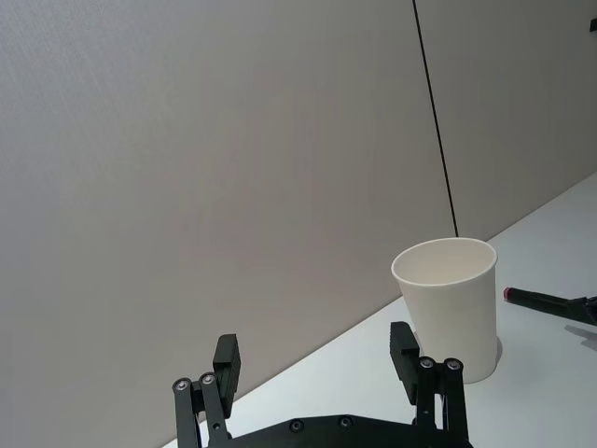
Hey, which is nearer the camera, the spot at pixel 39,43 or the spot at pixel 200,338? The spot at pixel 39,43
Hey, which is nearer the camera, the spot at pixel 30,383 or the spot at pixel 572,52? The spot at pixel 30,383
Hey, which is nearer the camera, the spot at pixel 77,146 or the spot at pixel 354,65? The spot at pixel 77,146
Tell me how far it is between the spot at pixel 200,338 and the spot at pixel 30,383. Approximately 14.0 centimeters
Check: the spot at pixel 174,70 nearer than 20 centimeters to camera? Nope
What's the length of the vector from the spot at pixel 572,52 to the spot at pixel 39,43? Approximately 72.3 centimeters
